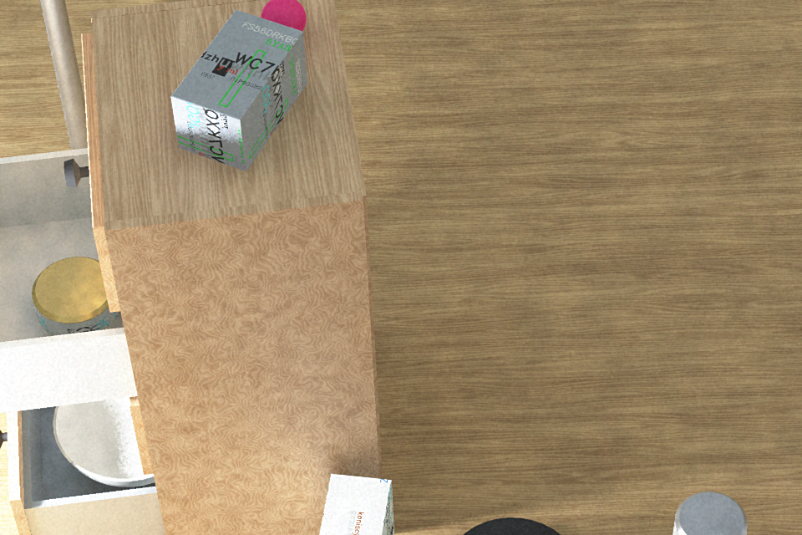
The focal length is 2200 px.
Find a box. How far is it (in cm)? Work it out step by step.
Location: (240, 89)
Edge pixels: (195, 153), (284, 25)
Size in pixels = √((284 − 195)² + (153 − 25)²) = 156 px
True size ≈ 14.2 cm
Distance from the camera = focal length × true size ÷ size in pixels = 2200 × 14.2 ÷ 156 = 200.3 cm
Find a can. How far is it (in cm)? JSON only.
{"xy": [72, 297], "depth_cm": 218.7}
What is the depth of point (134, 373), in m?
2.098
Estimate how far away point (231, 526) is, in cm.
232.3
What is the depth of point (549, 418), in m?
2.469
